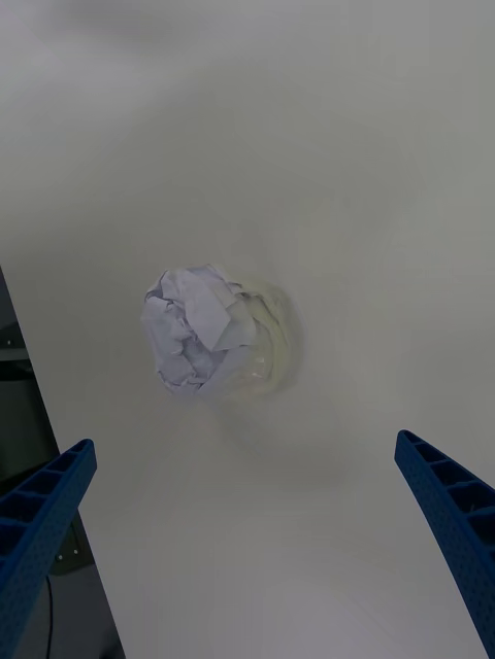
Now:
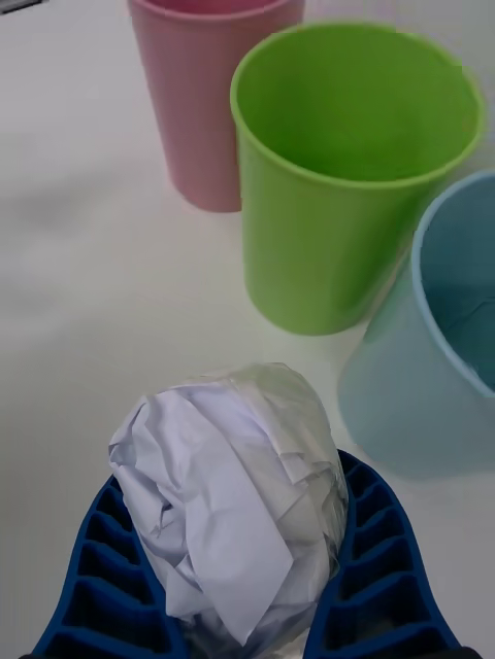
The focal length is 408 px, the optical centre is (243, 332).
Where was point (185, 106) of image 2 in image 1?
out of view
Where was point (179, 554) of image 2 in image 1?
moved
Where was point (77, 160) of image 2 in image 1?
out of view
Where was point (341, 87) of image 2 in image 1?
out of view
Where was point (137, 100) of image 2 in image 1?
out of view
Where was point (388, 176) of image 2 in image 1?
out of view
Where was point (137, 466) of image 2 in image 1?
moved
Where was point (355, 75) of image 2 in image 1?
out of view
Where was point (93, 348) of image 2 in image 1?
[259, 103]
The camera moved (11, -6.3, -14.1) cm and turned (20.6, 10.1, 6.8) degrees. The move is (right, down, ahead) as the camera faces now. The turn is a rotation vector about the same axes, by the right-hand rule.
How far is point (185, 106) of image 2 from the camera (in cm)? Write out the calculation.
Same point in image 1: out of view, so can't triangulate
Estimated depth ≈ 37.0 cm
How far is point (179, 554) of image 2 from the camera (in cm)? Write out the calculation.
Same point in image 1: it moved, so can't triangulate
Estimated depth ≈ 8.6 cm
